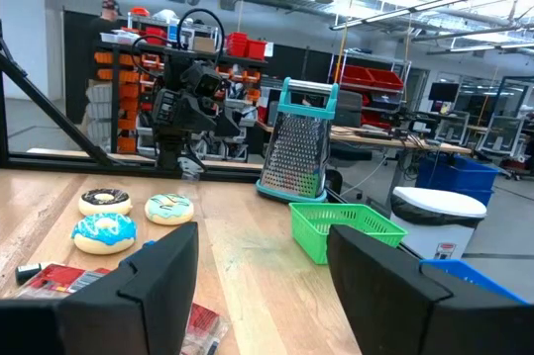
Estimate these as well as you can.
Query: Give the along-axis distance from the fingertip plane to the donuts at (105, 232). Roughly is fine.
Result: 27 cm more.
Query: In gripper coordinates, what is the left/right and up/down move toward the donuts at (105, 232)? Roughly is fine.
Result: The gripper should go 18 cm to the left and 16 cm down.
